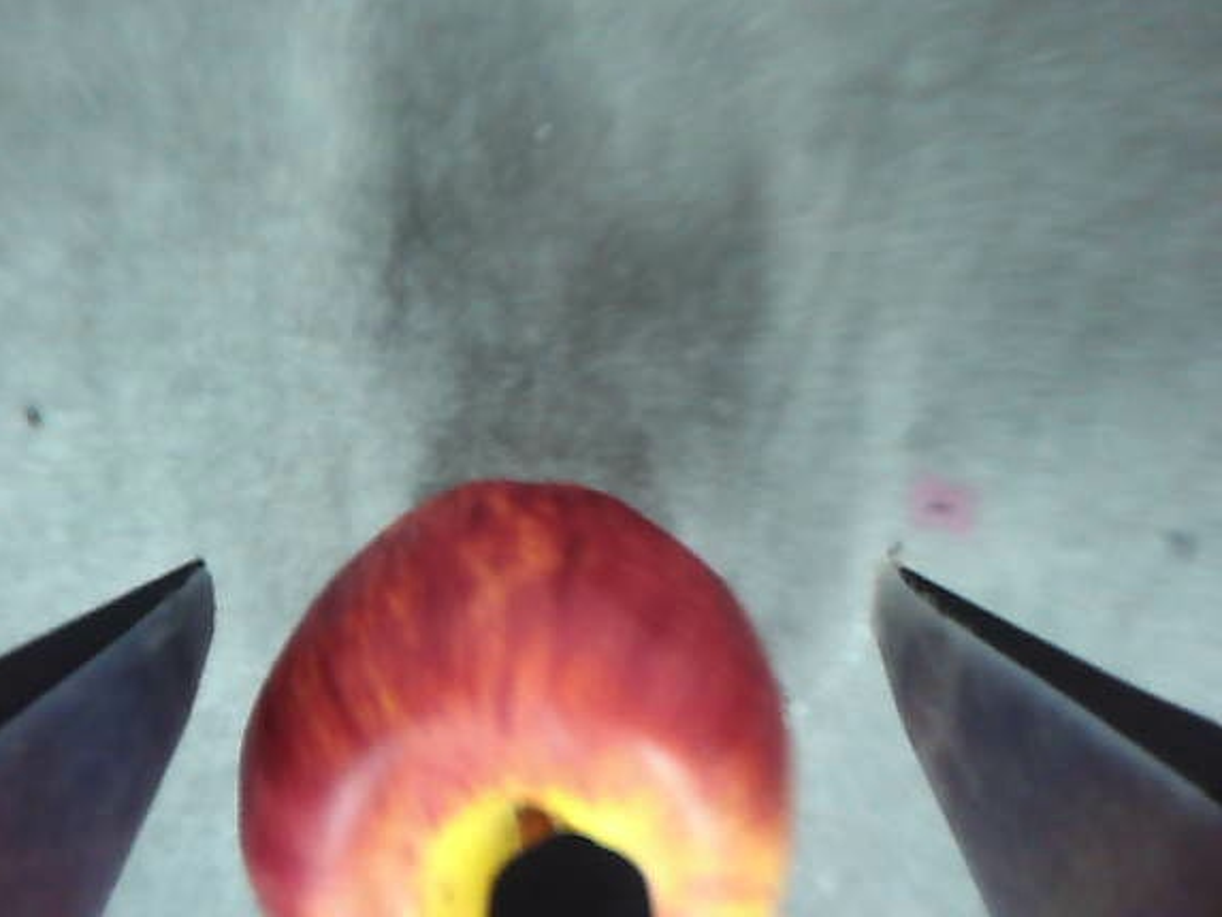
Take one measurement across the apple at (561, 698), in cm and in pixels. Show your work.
Physical size ≈ 6.3 cm
Edges: (261, 698), (779, 698)
Apparent size = 779 − 261 = 518 px
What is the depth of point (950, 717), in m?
0.114
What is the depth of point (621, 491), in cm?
16.6
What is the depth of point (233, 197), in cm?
16.4
